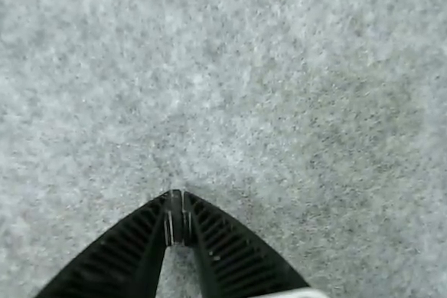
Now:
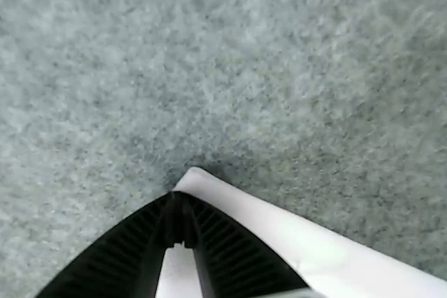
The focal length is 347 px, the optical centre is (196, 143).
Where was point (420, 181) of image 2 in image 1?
out of view
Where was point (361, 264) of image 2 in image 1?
out of view
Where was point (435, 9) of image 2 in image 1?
out of view
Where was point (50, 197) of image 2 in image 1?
hidden
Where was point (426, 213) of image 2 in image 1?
out of view
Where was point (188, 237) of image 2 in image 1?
on the gripper
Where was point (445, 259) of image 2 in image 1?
out of view
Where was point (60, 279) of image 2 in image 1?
on the gripper
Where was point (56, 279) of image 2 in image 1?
on the gripper
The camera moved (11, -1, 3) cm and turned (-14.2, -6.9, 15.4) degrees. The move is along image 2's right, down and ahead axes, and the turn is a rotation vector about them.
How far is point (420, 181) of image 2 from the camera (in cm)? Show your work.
Same point in image 1: out of view, so can't triangulate
Depth by eye ≈ 11.7 cm
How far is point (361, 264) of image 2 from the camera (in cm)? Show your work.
Same point in image 1: out of view, so can't triangulate
Depth by eye ≈ 12.7 cm
